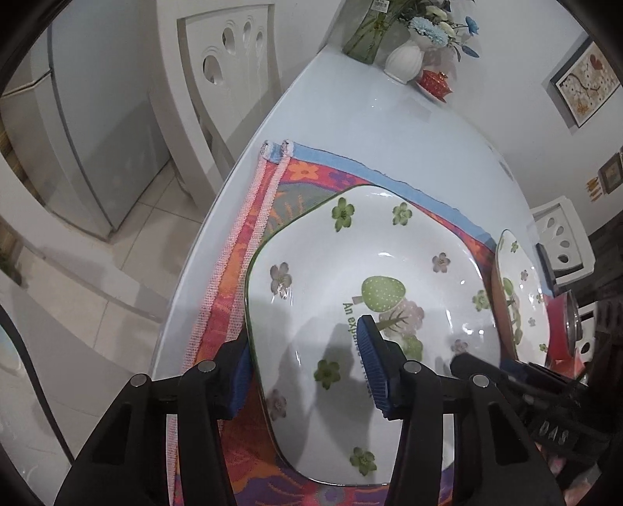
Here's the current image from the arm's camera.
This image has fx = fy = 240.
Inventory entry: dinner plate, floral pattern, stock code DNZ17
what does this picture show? A gripper's view of a flower-patterned white plate on a colorful cloth, on a white dining table.
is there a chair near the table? Yes, there are white chairs with cut-out backs around the table.
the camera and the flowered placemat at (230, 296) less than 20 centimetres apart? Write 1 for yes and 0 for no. 1
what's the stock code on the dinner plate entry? The stock code is DNZ17.
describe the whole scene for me A white table holds a colorful cloth with a white plate on it, decorated with green and pinkish flowers. A second patterned dish and a red item sit to the right, with flowers in vases at the far end. White chairs stand around the table, framed pictures hang on the wall, and black gripper fingers show in the foreground.
